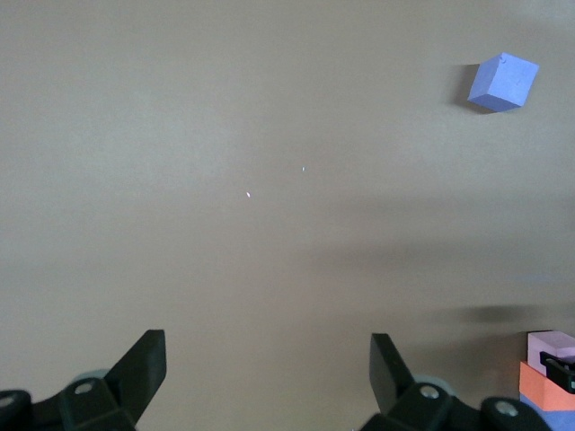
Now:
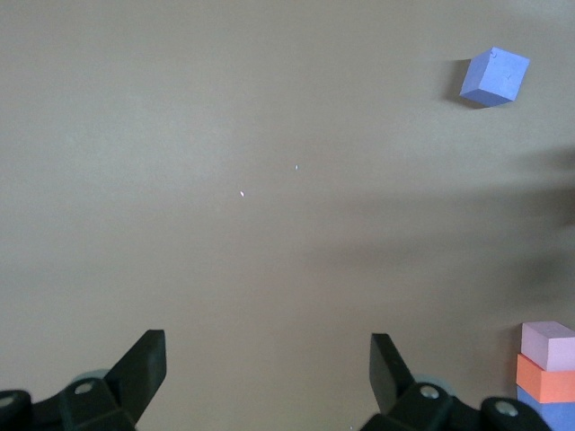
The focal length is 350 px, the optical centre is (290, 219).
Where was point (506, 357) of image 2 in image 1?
[509, 363]
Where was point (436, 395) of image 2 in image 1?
on the gripper
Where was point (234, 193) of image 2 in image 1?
[241, 194]
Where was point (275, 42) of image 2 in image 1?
[284, 44]
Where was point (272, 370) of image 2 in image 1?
[275, 372]
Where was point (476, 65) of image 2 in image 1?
[485, 70]
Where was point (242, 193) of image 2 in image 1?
[248, 194]
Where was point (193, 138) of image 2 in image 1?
[200, 138]
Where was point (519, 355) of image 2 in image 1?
[522, 362]
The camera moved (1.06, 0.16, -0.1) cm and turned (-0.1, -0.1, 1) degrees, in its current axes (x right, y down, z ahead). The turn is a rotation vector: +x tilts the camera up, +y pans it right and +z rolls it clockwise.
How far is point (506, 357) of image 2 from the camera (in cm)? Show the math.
Same point in image 1: (509, 363)
Lens distortion: small
Without the rotation = (509, 363) rotated by (0.1, 0.1, -1) degrees = (512, 359)
Disparity in x = 512 − 506 = 6 px, too small to triangulate
Estimated depth ≈ 63.9 cm
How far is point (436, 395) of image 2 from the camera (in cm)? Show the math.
Same point in image 1: it moves with the camera, so can't triangulate
Estimated depth ≈ 10.3 cm
